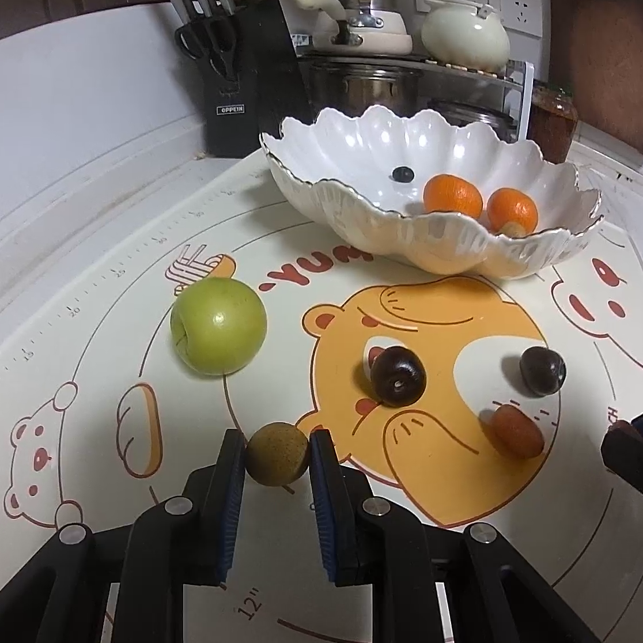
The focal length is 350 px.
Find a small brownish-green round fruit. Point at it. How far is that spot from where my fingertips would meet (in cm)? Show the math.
Where the fingertips would meet: at (275, 442), depth ~ 13.1 cm
Small brownish-green round fruit: at (276, 454), depth ~ 10.9 cm
Ahead = object depth - fingertip depth = 10.9 - 13.1 = -2.2 cm
Right of the fingertips ~ 0.0 cm
Down from the fingertips ~ -0.2 cm
Total distance = sqrt(ahead**2 + right**2 + down**2) = sqrt((-2.2)**2 + 0.0**2 + (-0.2)**2) = 2.2 cm
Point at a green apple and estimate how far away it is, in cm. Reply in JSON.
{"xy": [219, 326], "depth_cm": 15.8}
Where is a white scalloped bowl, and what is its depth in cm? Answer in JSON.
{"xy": [339, 149], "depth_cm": 31.3}
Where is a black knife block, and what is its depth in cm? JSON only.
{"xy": [246, 80], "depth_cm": 33.8}
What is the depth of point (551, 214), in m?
0.229
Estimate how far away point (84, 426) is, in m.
0.172
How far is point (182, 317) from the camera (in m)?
0.159
